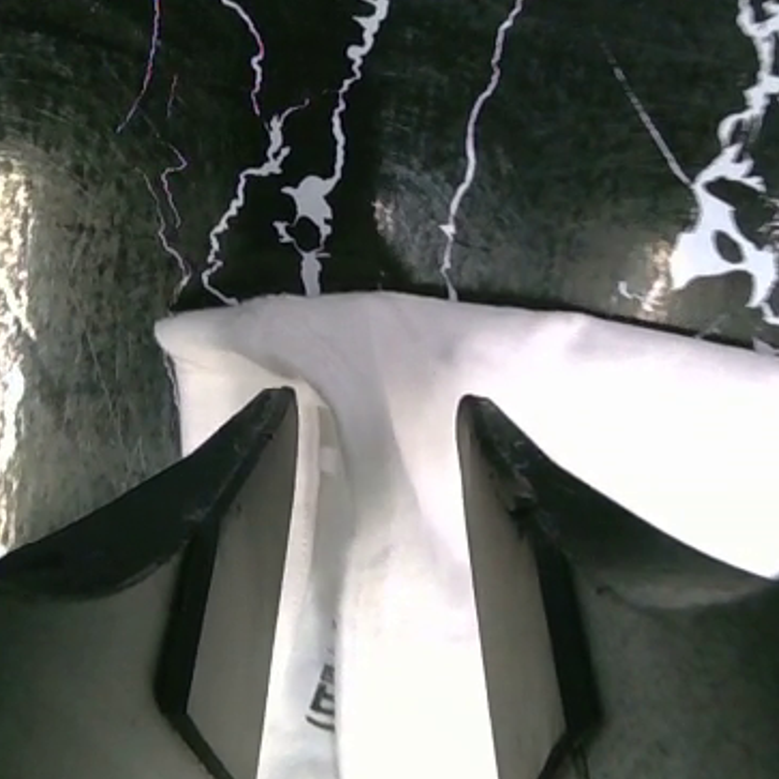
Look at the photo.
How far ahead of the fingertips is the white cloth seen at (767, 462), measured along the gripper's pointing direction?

That'd be 20 millimetres.

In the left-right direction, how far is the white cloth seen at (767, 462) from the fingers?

92 millimetres to the right, roughly.

